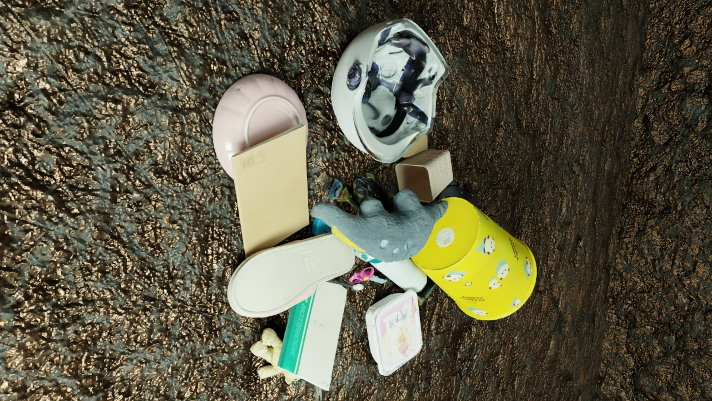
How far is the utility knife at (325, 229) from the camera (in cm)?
105.2
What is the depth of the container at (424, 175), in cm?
117.5
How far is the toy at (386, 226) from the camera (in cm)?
101.5
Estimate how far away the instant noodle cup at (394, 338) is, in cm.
117.3
